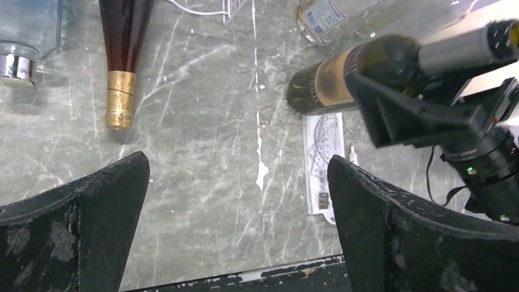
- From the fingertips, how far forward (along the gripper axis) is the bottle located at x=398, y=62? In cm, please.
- About 14.3 centimeters.
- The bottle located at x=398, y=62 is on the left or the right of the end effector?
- Right.
